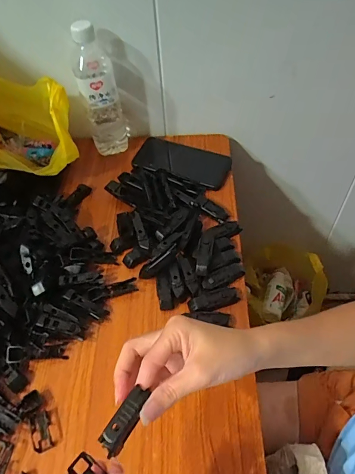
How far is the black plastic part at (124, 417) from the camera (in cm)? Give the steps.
Endpoints: (149, 389), (107, 458)
True size ≈ 5.8 cm
Apparent size = √((149 − 107)² + (458 − 389)²) = 81 px
Focal length ≈ 350 px
Depth = focal length × true size / apparent size = 350 × 5.8 / 81 = 25.1 cm
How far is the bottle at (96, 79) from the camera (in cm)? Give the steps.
Endpoints: (80, 20), (114, 154)
True size ≈ 22.7 cm
Apparent size = √((114 − 80)² + (154 − 20)²) = 138 px
Depth = focal length × true size / apparent size = 350 × 22.7 / 138 = 57.6 cm
